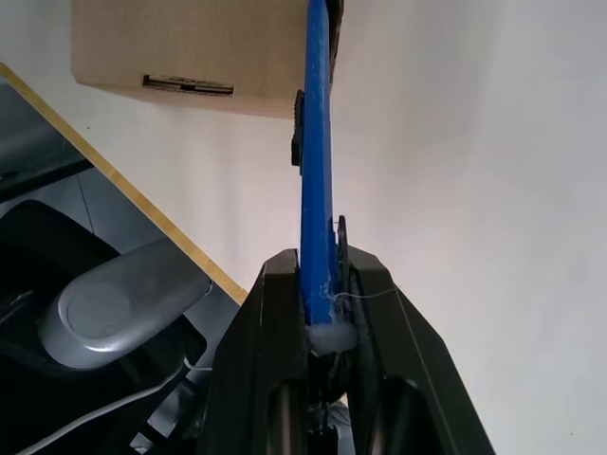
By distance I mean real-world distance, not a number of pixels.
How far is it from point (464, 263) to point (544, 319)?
5.9 cm

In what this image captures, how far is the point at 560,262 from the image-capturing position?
210 mm

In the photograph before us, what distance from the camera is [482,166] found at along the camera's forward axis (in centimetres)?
20.3

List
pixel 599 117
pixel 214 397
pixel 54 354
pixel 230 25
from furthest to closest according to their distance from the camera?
pixel 54 354 > pixel 599 117 > pixel 230 25 > pixel 214 397

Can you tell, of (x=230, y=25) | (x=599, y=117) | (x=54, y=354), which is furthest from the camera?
(x=54, y=354)

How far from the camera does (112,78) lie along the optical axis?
0.482 ft

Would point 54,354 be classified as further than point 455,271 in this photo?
Yes

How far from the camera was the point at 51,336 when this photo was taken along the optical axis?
0.358m

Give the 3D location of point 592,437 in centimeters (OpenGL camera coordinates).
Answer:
(17.9, -12.8, -22.5)

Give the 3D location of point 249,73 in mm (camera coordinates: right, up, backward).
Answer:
(-18, 57, -139)

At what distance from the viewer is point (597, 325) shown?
21.5cm

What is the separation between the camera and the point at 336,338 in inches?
2.66

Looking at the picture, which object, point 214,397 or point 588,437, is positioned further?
point 588,437

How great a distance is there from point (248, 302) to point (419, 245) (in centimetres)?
16.5

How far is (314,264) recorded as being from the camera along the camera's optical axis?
0.076 m

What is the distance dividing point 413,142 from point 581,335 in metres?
0.151

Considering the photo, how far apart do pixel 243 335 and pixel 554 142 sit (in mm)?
207

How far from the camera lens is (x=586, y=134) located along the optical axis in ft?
0.638

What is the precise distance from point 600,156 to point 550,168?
0.025 meters

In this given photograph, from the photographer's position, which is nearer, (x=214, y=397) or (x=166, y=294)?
(x=214, y=397)

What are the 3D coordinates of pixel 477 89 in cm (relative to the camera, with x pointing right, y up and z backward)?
(9.5, 7.3, -19.7)

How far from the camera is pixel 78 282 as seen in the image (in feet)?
1.202

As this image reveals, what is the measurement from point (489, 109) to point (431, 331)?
0.174 meters
